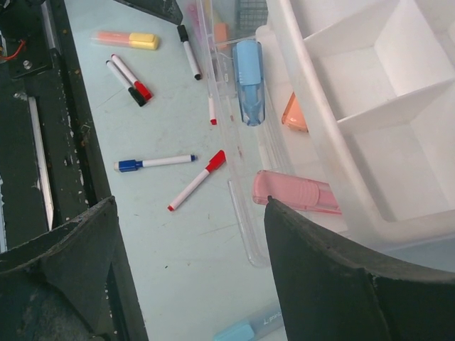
[request] Does the pale blue highlighter located at (x=247, y=49) surpass 9 mm in width? Yes or no?
[reply] yes
[request] Determine the distance from the blue-capped marker located at (x=129, y=165) to the fat orange highlighter located at (x=137, y=40). Answer in mm.
[reply] 211 mm
[request] How far from the camera would you say the fat orange highlighter located at (x=137, y=40) is? Answer in mm.
[reply] 486 mm
[request] How far from the camera would you say the blue-capped marker located at (x=129, y=165) is? Answer in mm.
[reply] 417 mm
[request] The red-capped marker located at (x=217, y=160) — depth? Answer in mm.
[reply] 404 mm
